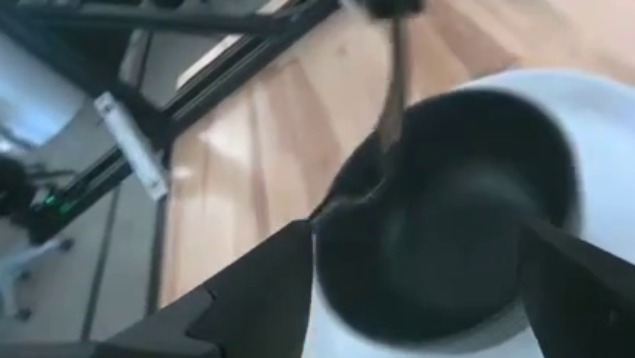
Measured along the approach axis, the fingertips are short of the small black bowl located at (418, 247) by 181 mm.
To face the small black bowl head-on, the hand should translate 22 mm right and 113 mm down.
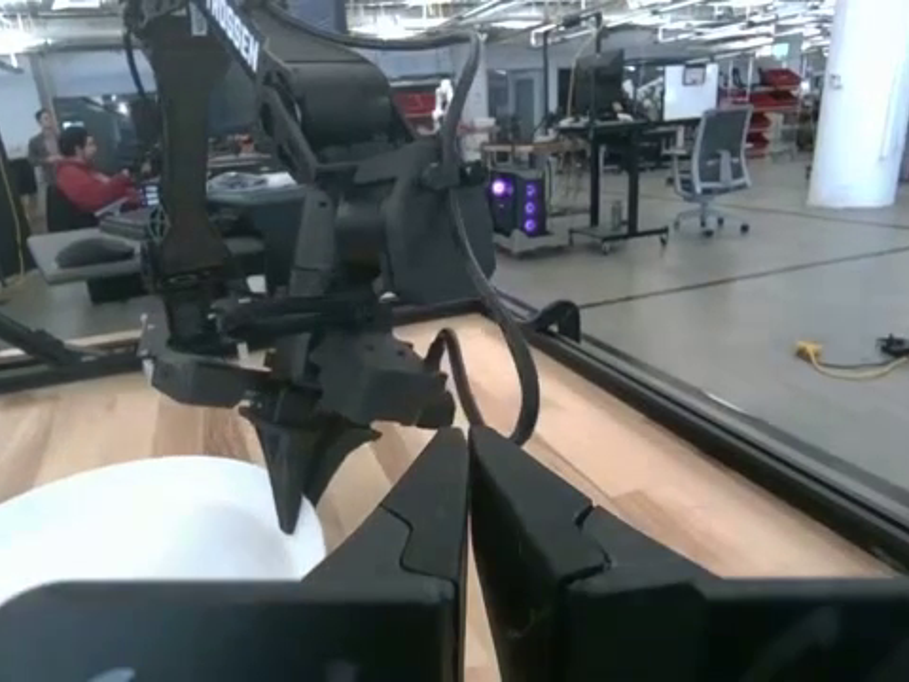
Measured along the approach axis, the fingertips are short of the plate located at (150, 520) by 243 mm.
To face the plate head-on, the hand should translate 181 mm left and 195 mm down.
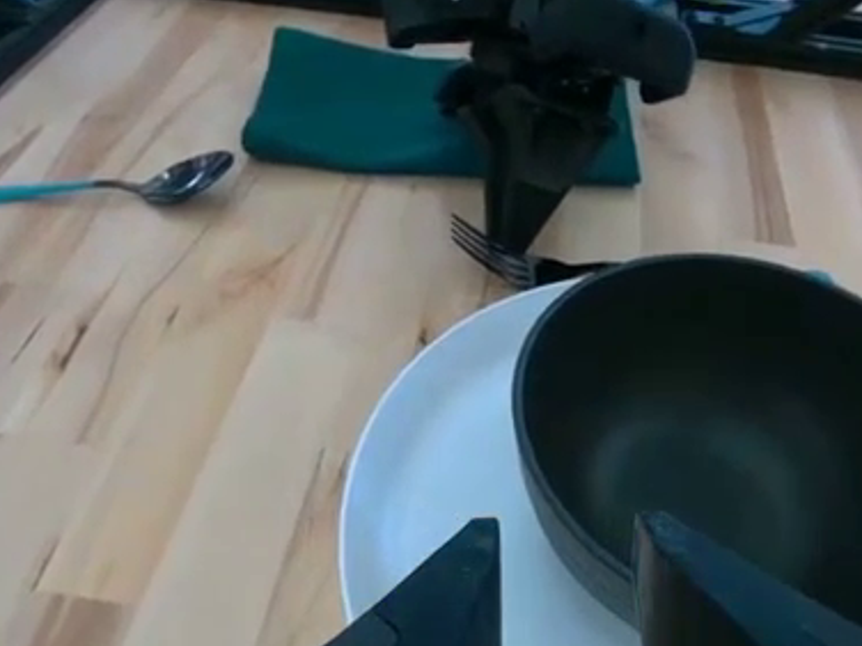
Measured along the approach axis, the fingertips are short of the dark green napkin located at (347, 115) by 382 mm.
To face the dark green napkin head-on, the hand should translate 101 mm left and 74 mm up.
